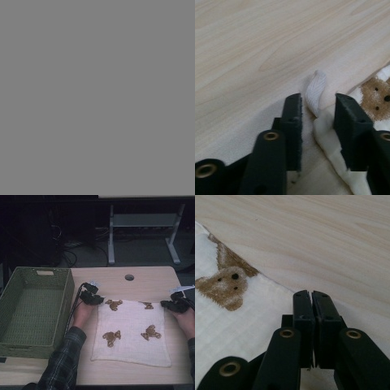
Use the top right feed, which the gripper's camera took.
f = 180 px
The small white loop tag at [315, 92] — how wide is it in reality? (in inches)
0.4 in

